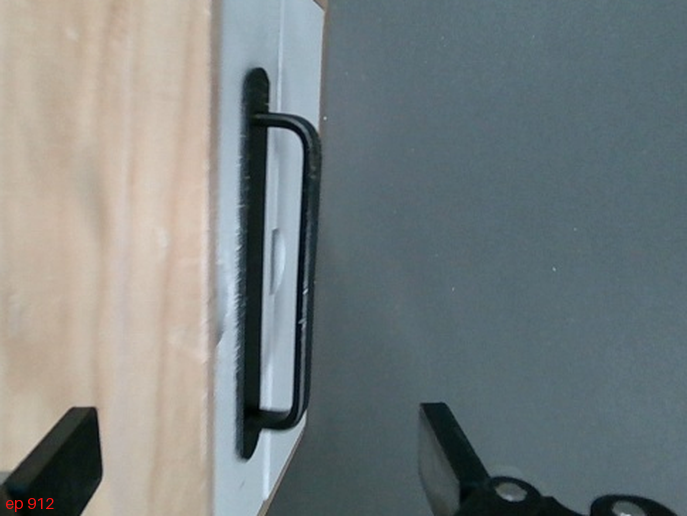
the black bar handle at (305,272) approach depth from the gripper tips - 11.2 centimeters
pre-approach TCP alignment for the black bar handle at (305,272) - Right 1.5 centimeters; up 3.3 centimeters
